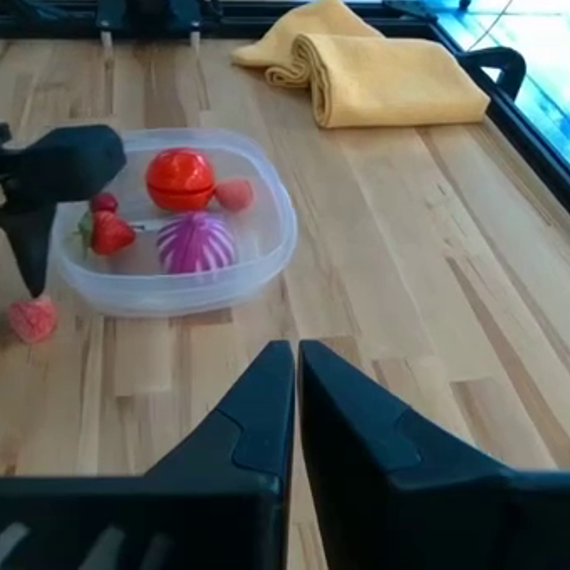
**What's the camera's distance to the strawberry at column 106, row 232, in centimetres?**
38.0 cm.

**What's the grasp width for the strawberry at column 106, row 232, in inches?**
1.3 in.

